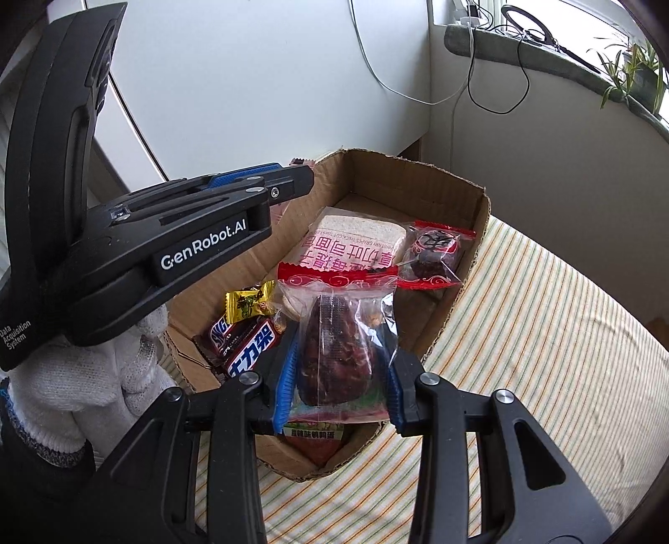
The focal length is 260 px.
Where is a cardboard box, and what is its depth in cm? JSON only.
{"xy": [358, 180], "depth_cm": 28.6}
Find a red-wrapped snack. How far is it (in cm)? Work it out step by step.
Pixel: (345, 310)
Edge pixels: (300, 342), (397, 342)
Size in the image = 397 - 300 = 97 px
Actual size ~ 3.6 cm
Depth = focal length * actual size / size in the image = 260 * 3.6 / 97 = 9.6 cm
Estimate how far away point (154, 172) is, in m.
0.207
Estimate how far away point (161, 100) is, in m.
0.173
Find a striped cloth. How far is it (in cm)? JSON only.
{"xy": [530, 327], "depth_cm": 17.8}
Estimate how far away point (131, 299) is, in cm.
4.8
